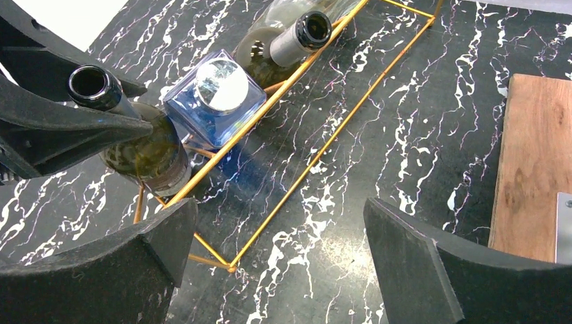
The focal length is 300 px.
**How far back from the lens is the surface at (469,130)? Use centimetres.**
The distance from the camera to the surface at (469,130) is 42.1 cm.

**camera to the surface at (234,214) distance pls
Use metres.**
The camera is separated from the surface at (234,214) by 0.431 m.

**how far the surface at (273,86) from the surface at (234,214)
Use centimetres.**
The Euclidean distance from the surface at (273,86) to the surface at (234,214) measures 20.0 cm.

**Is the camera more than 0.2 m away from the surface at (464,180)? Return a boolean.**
True

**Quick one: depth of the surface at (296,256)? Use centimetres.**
From the viewpoint of this photo, the surface at (296,256) is 39.1 cm away.

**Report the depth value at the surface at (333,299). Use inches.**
The surface at (333,299) is at a depth of 14.3 in.

